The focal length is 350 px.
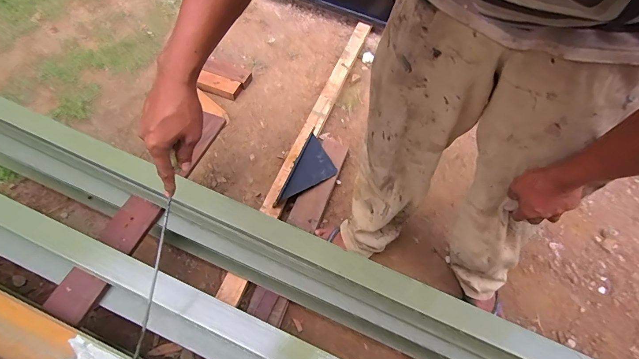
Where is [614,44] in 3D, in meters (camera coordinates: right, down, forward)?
(0.340, -0.157, 0.416)

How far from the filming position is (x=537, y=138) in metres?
0.549

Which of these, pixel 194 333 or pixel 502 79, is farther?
pixel 194 333

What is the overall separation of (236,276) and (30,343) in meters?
0.446

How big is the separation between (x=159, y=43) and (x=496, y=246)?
5.142ft

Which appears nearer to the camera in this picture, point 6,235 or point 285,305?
point 6,235

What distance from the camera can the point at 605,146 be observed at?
0.458 m

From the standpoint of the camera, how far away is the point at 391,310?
0.808 meters

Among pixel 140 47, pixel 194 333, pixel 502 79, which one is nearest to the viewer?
pixel 502 79

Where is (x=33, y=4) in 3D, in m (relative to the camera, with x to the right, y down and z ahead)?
(-1.355, -0.830, 1.571)

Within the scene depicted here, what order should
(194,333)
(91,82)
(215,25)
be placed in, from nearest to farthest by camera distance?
(215,25) < (194,333) < (91,82)

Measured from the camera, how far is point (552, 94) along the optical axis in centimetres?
49.2

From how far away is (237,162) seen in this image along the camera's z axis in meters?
1.210

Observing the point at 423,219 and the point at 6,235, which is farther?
the point at 423,219

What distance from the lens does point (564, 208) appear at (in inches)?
23.76

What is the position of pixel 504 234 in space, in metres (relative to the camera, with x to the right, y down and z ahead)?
(0.383, 0.113, 0.747)

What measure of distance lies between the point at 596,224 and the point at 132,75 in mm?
1794

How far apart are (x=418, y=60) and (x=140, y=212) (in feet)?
2.281

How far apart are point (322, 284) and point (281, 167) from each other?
470mm

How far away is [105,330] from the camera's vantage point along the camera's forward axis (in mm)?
870

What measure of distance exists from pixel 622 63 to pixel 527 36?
0.376ft

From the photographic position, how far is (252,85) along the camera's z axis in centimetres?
137.2

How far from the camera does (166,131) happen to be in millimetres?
437
